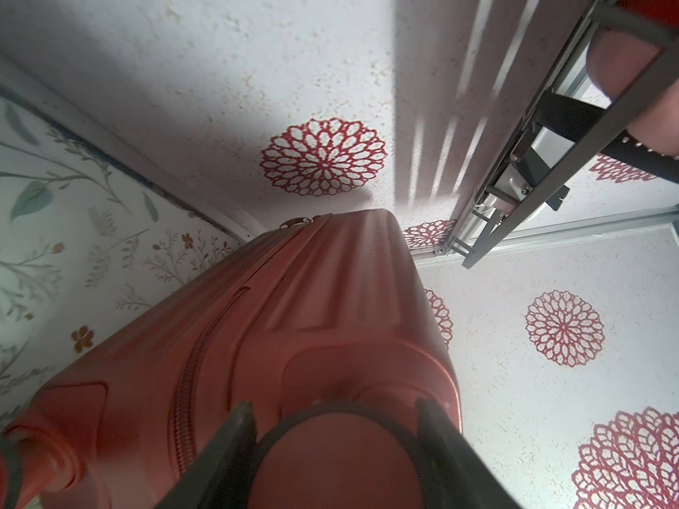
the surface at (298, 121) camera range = 11.6 in
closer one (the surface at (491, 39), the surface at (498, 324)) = The surface at (491, 39)
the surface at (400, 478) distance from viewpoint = 2.9 in
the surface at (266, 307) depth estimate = 7.2 in
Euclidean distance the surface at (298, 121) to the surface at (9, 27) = 8.0 in
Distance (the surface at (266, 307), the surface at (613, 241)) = 35.0 in
